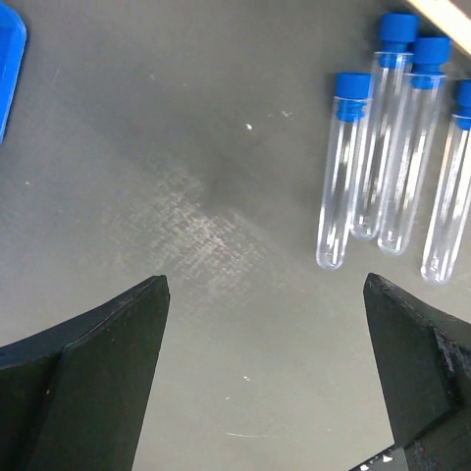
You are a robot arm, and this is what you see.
Question: If this image were displayed normally, would the blue-capped tube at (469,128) show up on the right or left half?
Answer: Right.

Question: If the blue-capped tube and the blue cap at (351,83) got mixed up and traded places, where would the blue-capped tube sit relative to the blue cap at (351,83) afterward, left or right?
Answer: Left.

